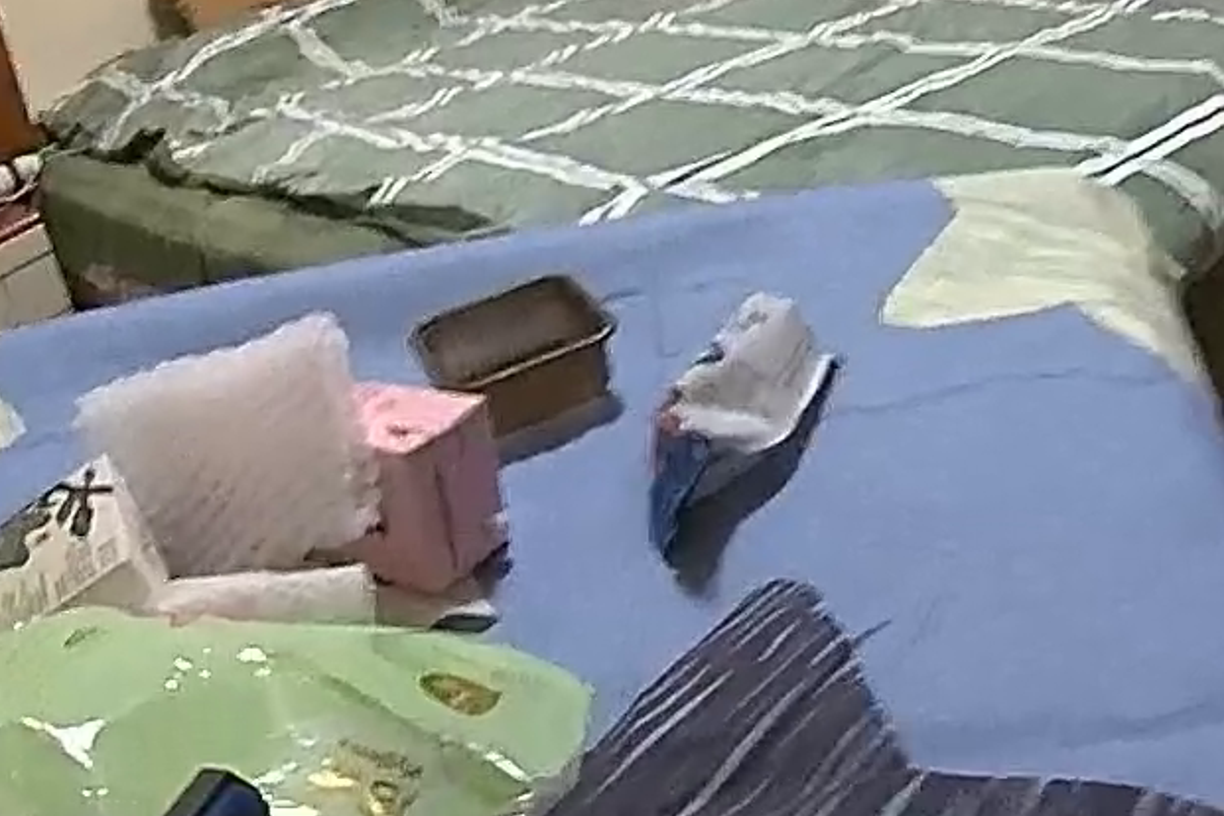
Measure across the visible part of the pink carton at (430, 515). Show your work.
Actual size ≈ 6.3 cm
Opposite edges: (427, 389), (433, 594)
Apparent size = sqrt((433 - 427)^2 + (594 - 389)^2) = 205 px
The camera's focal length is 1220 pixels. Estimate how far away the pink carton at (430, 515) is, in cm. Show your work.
Distance from the camera = focal length * actual size / apparent size = 1220 * 6.3 / 205 = 37.5 cm
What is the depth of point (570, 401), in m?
0.45
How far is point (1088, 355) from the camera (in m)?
0.43
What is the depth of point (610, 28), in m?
1.96
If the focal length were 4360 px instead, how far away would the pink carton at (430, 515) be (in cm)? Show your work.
Distance from the camera = focal length * actual size / apparent size = 4360 * 6.3 / 205 = 134.0 cm
